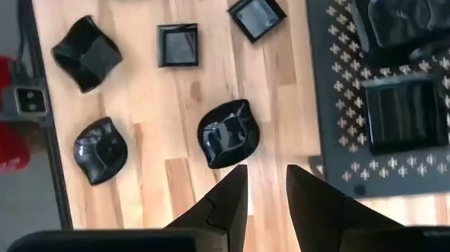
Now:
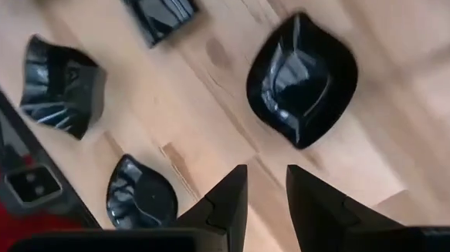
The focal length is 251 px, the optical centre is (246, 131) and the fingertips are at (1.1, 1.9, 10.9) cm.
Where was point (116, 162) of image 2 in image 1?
[99, 118]
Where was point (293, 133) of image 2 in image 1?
[210, 159]
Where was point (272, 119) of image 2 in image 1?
[203, 146]
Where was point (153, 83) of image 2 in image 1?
[149, 84]
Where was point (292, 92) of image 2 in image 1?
[221, 138]
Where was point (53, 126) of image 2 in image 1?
[66, 69]
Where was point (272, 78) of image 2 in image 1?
[215, 125]
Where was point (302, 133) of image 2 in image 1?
[214, 161]
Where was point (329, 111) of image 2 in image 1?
[234, 157]
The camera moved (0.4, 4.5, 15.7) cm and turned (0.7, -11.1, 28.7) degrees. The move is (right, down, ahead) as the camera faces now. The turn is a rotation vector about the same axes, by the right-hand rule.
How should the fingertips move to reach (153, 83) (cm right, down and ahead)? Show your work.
In image 1: (149, 84)
Lens distortion: small
Without the rotation = (149, 84) rotated by (-0.7, 11.1, -28.7) degrees = (191, 127)
Parallax in y = 127 - 83 = 44 px
Pixels from centre = 127 - 131 = -4 px
Depth = (focal length * move down - pixels from centre * move ahead) / parallax = (251 * 4.5 - (-4) * 15.7) / 44 = (1129.5 - (-62.8)) / 44 = 1192.3 / 44 = 27.1 cm
Right of the camera = (x - centre x) * depth / focal length = (153 - 246) * 27.1 / 251 = -10.0 cm
Down from the camera = (y - centre y) * depth / focal length = (83 - 131) * 27.1 / 251 = -5.2 cm
Offset = (right, down, depth) - fingertips = (-10.0, -5.2, 27.1) - (1.1, 1.9, 10.9) = (-11.1, -7.1, 16.2) cm
Between the fingers? no
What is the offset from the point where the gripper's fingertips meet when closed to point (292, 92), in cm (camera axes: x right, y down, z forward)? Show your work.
In image 1: (221, 138)
Lens distortion: small
Without the rotation = (221, 138) rotated by (-0.7, 11.1, -28.7) degrees = (275, 140)
Parallax in y = 140 - 92 = 48 px
Pixels from centre = 140 - 131 = 9 px
Depth = (focal length * move down - pixels from centre * move ahead) / parallax = (251 * 4.5 - 9 * 15.7) / 48 = (1129.5 - 141.3) / 48 = 988.2 / 48 = 20.6 cm
Right of the camera = (x - centre x) * depth / focal length = (292 - 246) * 20.6 / 251 = 3.8 cm
Down from the camera = (y - centre y) * depth / focal length = (92 - 131) * 20.6 / 251 = -3.2 cm
Offset = (right, down, depth) - fingertips = (3.8, -3.2, 20.6) - (1.1, 1.9, 10.9) = (2.7, -5.1, 9.7) cm
Between the fingers? no
